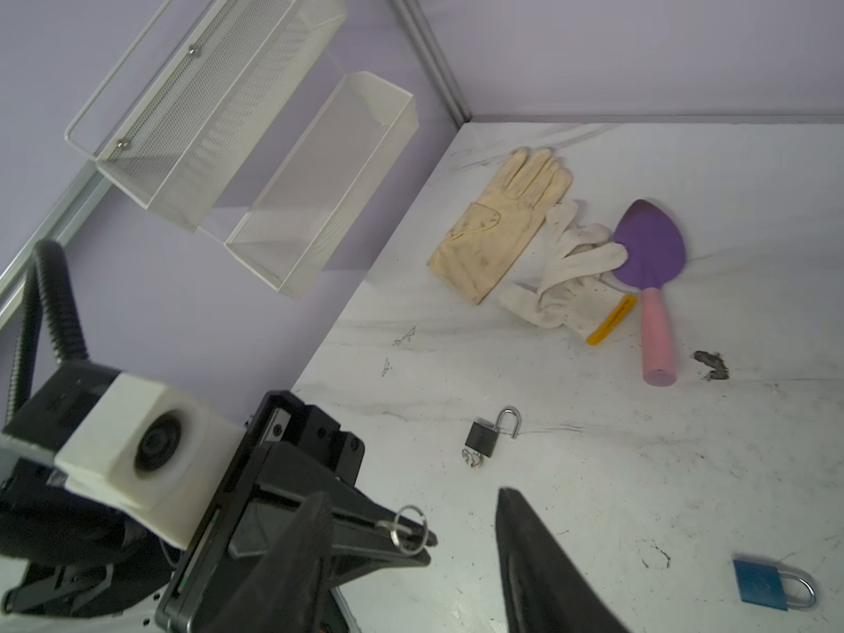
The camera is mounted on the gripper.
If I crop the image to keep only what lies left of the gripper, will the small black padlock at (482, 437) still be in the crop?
No.
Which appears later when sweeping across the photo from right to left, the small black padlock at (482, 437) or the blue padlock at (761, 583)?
The small black padlock.
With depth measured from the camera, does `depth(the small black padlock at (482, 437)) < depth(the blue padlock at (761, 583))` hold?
No.
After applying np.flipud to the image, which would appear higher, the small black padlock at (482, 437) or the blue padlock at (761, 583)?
The blue padlock.
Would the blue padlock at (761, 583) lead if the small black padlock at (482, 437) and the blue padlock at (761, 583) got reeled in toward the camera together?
Yes.
